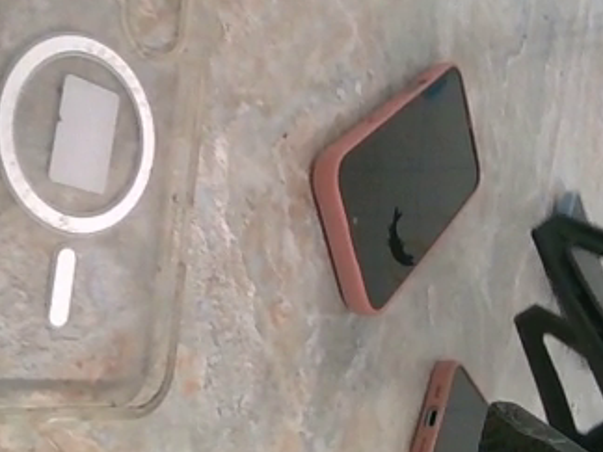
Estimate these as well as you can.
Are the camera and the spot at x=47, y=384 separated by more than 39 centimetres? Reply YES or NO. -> NO
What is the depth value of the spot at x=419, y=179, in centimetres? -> 34.9 centimetres
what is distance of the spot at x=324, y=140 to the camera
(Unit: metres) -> 0.303 metres
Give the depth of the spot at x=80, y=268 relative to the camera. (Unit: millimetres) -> 197 millimetres
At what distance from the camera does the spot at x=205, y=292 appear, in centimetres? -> 24.0 centimetres
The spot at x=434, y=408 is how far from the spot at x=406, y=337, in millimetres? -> 40 millimetres
